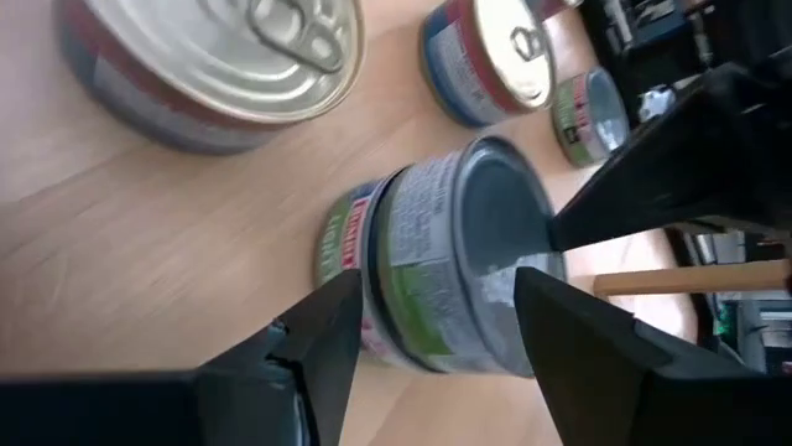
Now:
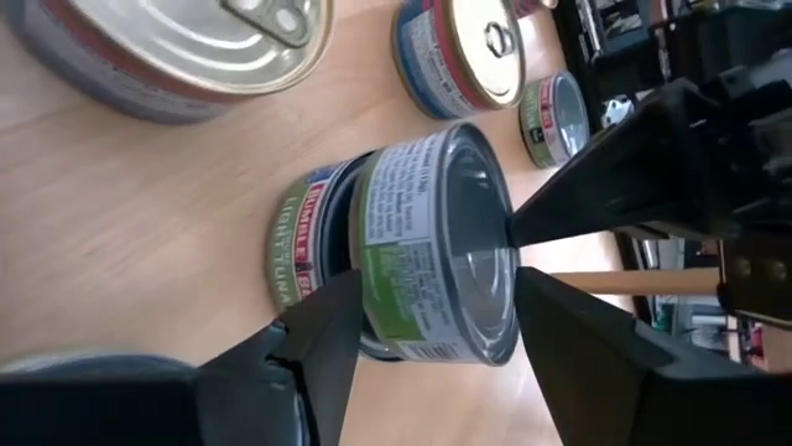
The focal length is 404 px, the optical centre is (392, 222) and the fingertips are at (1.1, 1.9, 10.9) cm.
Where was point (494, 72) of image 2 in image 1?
[524, 75]
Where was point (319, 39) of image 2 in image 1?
[353, 62]
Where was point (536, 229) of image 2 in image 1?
[579, 232]
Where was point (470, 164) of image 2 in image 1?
[499, 174]
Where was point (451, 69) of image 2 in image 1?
[481, 77]
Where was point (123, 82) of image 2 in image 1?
[178, 121]
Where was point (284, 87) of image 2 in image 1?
[321, 112]
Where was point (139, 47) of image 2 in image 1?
[191, 88]
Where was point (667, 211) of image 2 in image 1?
[722, 203]
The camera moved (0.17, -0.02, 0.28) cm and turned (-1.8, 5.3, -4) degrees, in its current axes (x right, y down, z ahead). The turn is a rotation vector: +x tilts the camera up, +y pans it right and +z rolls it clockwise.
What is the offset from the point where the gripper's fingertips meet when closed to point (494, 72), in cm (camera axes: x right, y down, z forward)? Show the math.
Match in image 1: (524, 75)
Lens distortion: small
With the camera's turn undone = (524, 75) rotated by (1.8, -5.3, 4) degrees = (495, 73)
Parallax in x = 495 - 494 = 1 px, too small to triangulate
Depth: about 23.3 cm
Right of the camera = (x - centre x) * depth / focal length = (494 - 392) * 23.3 / 404 = 5.9 cm
Down from the camera = (y - centre y) * depth / focal length = (72 - 222) * 23.3 / 404 = -8.7 cm
Offset = (right, down, depth) - fingertips = (5.9, -8.7, 23.3) - (1.1, 1.9, 10.9) = (4.8, -10.6, 12.4) cm
Between the fingers? no
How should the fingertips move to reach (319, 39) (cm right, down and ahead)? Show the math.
Match in image 1: (353, 62)
Lens distortion: small
With the camera's turn undone = (353, 62) rotated by (1.8, -5.3, 4) degrees = (326, 41)
Parallax in x = 326 - 319 = 7 px, too small to triangulate
Depth: about 13.5 cm
Right of the camera = (x - centre x) * depth / focal length = (319 - 392) * 13.5 / 404 = -2.4 cm
Down from the camera = (y - centre y) * depth / focal length = (39 - 222) * 13.5 / 404 = -6.1 cm
Offset = (right, down, depth) - fingertips = (-2.4, -6.1, 13.5) - (1.1, 1.9, 10.9) = (-3.5, -8.0, 2.6) cm
Between the fingers? no
